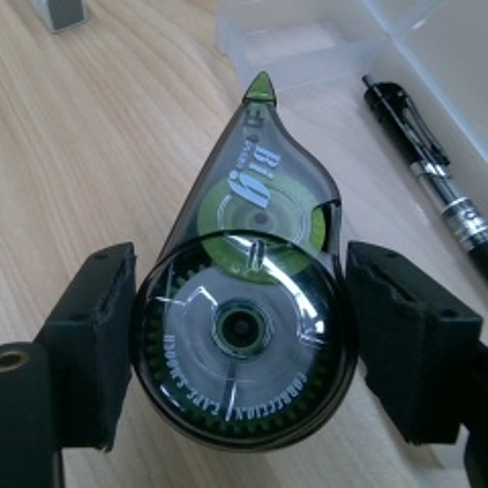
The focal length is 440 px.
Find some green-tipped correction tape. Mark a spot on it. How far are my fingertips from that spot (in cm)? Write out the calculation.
Where the fingertips would meet: pixel (237, 269), depth ≈ 11.2 cm
Green-tipped correction tape: pixel (247, 328), depth ≈ 7.9 cm
Forward = object depth − fingertip depth = 7.9 − 11.2 = -3.3 cm
Right of the fingertips ≈ -0.1 cm
Down from the fingertips ≈ 0.9 cm
Distance = √(forward² + right² + down²) = √((-3.3)² + (-0.1)² + 0.9²) = 3.4 cm
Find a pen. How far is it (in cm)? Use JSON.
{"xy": [387, 98], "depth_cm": 19.9}
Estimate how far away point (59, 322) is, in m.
0.07
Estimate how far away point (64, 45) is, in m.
0.22
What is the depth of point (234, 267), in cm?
8.3
